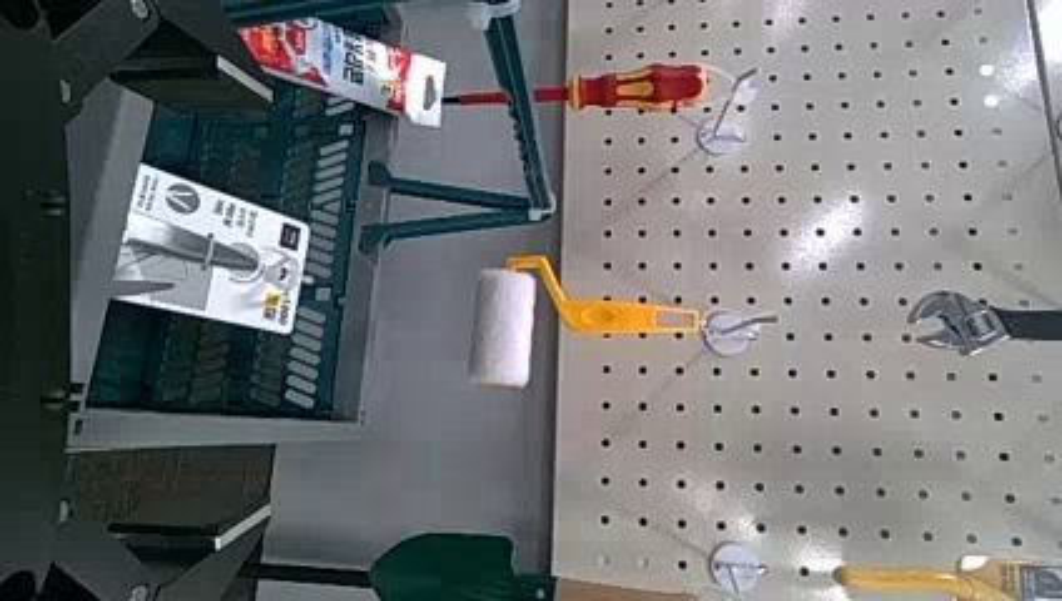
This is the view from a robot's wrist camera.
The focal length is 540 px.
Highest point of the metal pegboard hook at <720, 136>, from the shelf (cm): 4.8
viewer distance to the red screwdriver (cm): 39.6
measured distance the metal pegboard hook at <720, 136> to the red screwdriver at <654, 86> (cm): 10.4
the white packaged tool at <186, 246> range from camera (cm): 28.2
